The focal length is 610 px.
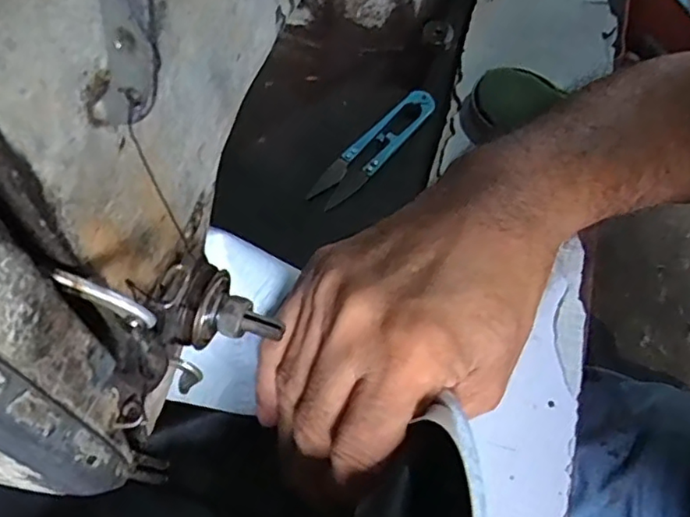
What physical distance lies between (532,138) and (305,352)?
0.139 metres

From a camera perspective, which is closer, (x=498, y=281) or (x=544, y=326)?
(x=498, y=281)

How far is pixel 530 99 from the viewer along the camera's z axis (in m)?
0.365

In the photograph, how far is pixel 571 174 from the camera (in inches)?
10.28

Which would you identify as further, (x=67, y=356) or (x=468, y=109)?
(x=468, y=109)

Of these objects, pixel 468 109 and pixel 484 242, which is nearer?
pixel 484 242

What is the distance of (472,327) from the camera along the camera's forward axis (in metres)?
0.212

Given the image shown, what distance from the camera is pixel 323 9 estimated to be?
0.371 m

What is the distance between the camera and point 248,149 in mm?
361

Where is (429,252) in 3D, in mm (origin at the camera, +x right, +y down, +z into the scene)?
(31, -2, 226)

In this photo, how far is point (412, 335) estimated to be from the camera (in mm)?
200

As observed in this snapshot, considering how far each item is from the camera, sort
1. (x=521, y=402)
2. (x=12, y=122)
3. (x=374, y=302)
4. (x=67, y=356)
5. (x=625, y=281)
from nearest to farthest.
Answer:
(x=12, y=122) → (x=67, y=356) → (x=374, y=302) → (x=521, y=402) → (x=625, y=281)

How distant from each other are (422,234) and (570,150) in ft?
0.275

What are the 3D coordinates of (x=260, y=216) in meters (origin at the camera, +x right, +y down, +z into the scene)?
(-0.049, -0.024, 0.350)

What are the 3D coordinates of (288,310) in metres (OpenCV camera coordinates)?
(-0.023, 0.021, 0.247)

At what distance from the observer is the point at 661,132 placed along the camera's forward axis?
0.299 metres

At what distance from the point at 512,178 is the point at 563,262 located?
0.304ft

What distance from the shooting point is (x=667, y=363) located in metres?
1.104

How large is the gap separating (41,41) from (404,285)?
14.8cm

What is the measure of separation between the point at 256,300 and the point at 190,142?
0.131 meters

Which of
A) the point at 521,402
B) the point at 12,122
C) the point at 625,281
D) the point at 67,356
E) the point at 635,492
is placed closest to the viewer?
the point at 12,122

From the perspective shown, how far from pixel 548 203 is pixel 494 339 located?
6.7cm

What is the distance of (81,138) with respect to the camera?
0.330 ft
